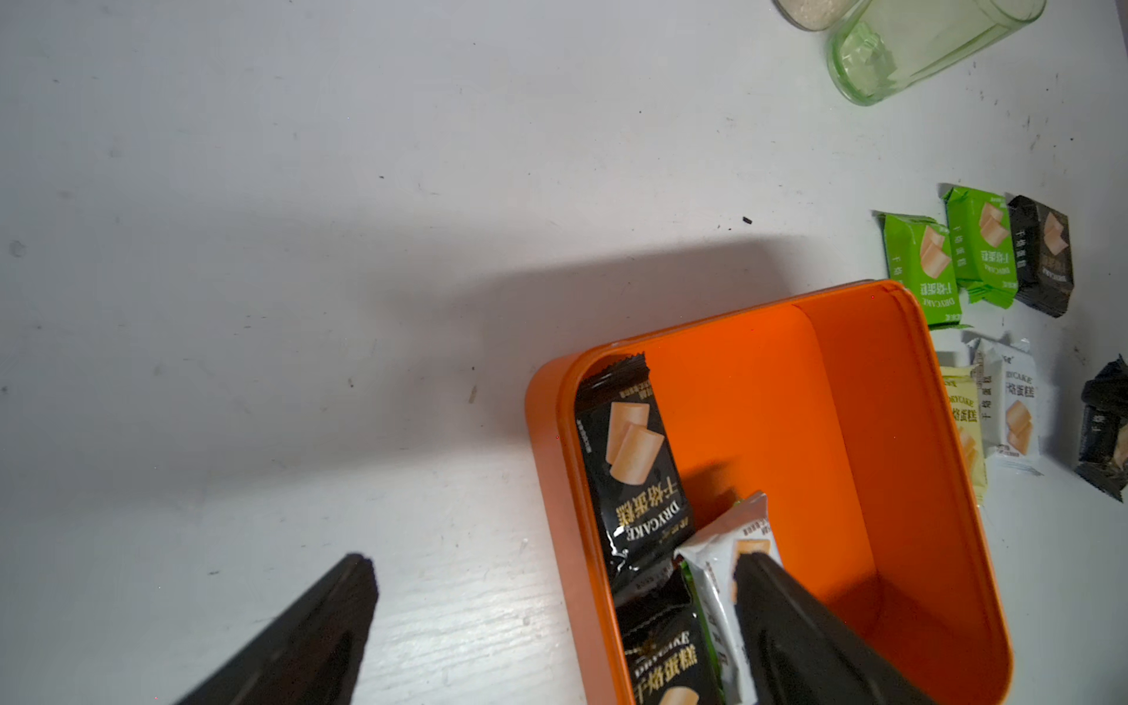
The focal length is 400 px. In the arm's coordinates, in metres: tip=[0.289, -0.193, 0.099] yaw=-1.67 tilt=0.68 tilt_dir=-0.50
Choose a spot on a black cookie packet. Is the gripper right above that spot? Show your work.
Black cookie packet: at (635, 463)
Spot straight below the gripper: (499, 493)
Gap right in the picture ≈ 0.051 m
Gap up in the picture ≈ 0.015 m
Picture right, in the arm's axes = (cos(yaw), sin(yaw)) = (cos(-1.67), sin(-1.67)) = (-0.099, -0.995)
Picture up, in the arm's axes = (-sin(yaw), cos(yaw)) = (0.995, -0.099)
Move = gap right * picture right + gap up * picture up = 0.051 * (-0.099, -0.995) + 0.015 * (0.995, -0.099) = (0.010, -0.052) m
New position = tip + move = (0.289, -0.193) + (0.010, -0.052) = (0.299, -0.245) m
Length of the move = sqrt(0.010^2 + (-0.052)^2) = 0.053 m
Lined up (within 0.02 m)? 0.053 >= 0.02, so no
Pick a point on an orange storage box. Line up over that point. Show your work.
Orange storage box: at (794, 426)
Spot straight below the gripper: (499, 493)
Gap right in the picture ≈ 0.167 m
Gap up in the picture ≈ 0.026 m
Picture right, in the arm's axes = (cos(yaw), sin(yaw)) = (cos(-1.67), sin(-1.67)) = (-0.099, -0.995)
Picture up, in the arm's axes = (-sin(yaw), cos(yaw)) = (0.995, -0.099)
Move = gap right * picture right + gap up * picture up = 0.167 * (-0.099, -0.995) + 0.026 * (0.995, -0.099) = (0.009, -0.169) m
New position = tip + move = (0.289, -0.193) + (0.009, -0.169) = (0.298, -0.362) m
Length of the move = sqrt(0.009^2 + (-0.169)^2) = 0.169 m
Lined up before moving (within 0.02 m)? 0.169 >= 0.02, so no
